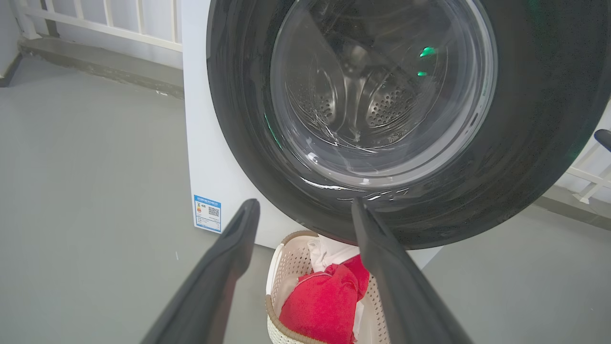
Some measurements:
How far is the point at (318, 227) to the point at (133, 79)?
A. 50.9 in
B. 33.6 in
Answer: A
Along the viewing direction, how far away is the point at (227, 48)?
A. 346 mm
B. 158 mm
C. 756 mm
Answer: A
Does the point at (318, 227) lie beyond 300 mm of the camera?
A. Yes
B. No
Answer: A
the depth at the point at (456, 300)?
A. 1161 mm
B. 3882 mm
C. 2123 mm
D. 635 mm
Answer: D
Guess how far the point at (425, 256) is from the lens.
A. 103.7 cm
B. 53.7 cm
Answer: B
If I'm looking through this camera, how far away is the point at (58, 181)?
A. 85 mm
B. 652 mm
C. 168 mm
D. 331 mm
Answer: B
